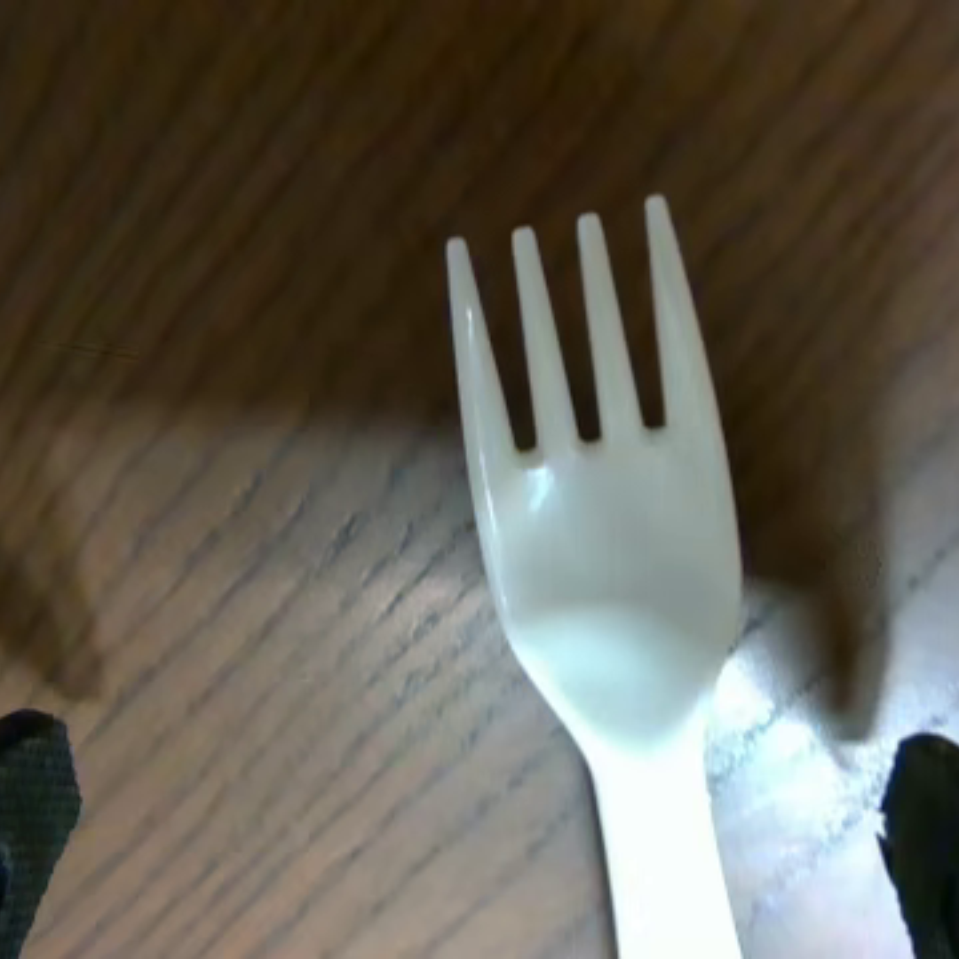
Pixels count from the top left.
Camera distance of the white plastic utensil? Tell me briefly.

I'd say 8.6 cm.

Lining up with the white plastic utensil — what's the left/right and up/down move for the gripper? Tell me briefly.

1.4 cm to the right and 3.2 cm up, then it's aligned.

